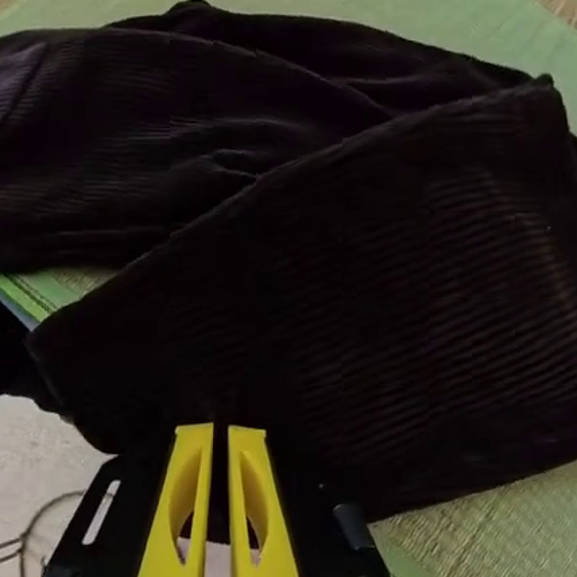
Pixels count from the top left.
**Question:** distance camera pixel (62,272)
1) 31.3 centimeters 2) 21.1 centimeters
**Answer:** 2

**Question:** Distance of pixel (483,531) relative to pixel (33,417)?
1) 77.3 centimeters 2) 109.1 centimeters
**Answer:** 2

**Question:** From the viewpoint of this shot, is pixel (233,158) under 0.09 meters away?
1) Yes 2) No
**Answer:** 2

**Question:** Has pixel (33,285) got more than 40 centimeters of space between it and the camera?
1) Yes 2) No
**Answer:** 2

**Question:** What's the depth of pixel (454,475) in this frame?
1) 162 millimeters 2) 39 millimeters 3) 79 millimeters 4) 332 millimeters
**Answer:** 1

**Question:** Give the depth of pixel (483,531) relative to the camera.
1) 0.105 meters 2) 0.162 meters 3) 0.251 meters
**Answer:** 2

